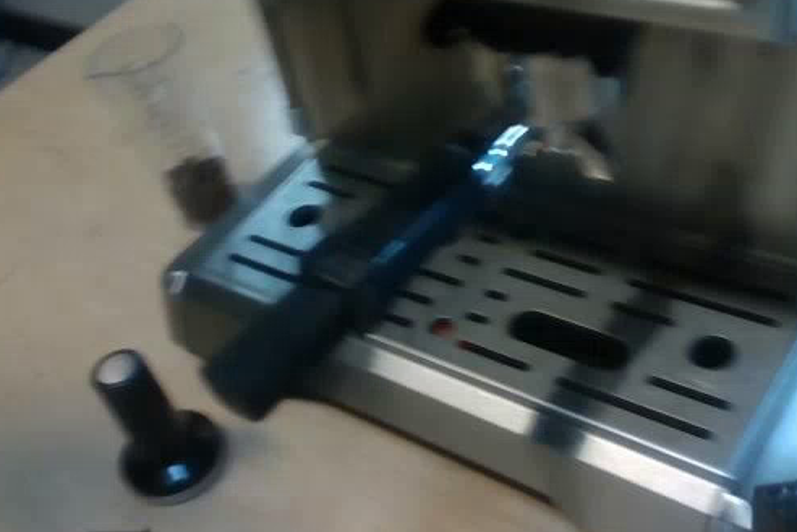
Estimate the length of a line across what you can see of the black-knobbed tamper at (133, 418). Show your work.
Real size ~ 7.1 cm
Opposite edges: (91, 380), (204, 484)
Size in the image = sqrt((204 - 91)**2 + (484 - 380)**2) = 154 px
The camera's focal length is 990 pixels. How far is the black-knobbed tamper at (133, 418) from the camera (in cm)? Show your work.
Distance = focal length * real size / size in the image = 990 * 7.1 / 154 = 45.6 cm
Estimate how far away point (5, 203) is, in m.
0.67
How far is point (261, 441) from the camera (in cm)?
48.2
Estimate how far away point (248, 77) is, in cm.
73.0
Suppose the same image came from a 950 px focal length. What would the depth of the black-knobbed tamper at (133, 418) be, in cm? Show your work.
Distance = focal length * real size / size in the image = 950 * 7.1 / 154 = 43.8 cm
